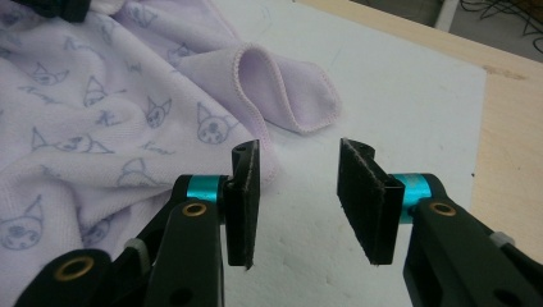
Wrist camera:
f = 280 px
How far does the camera sit from the surface at column 286, row 253? Give it in m. Round it. Return JSON.
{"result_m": 0.15}
Kindly provide the distance between the surface at column 51, row 27 and the surface at column 300, row 270. Give it in m. Round it. Return JSON.
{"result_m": 0.24}
Could you estimate how far the surface at column 106, row 65 is from the camera? Give it in m. Round it. Return JSON.
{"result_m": 0.20}
Report the depth value at the surface at column 138, row 59. Give it in m. Round it. Return JSON.
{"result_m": 0.19}
